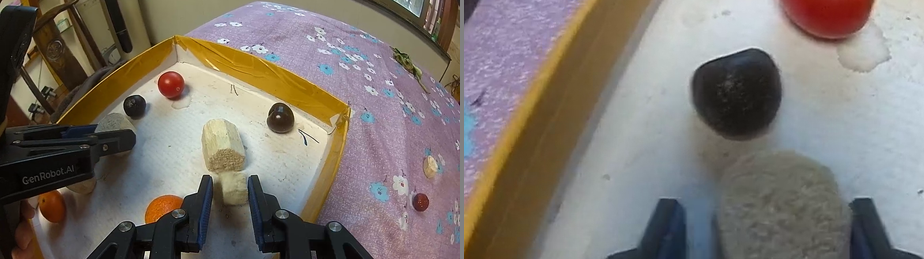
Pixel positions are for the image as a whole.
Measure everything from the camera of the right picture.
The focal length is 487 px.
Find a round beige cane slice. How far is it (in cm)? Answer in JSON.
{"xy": [782, 225], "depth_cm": 10.1}
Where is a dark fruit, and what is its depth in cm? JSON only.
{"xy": [737, 91], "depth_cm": 13.0}
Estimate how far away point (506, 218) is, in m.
0.09
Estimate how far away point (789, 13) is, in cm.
15.6
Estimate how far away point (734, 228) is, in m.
0.10
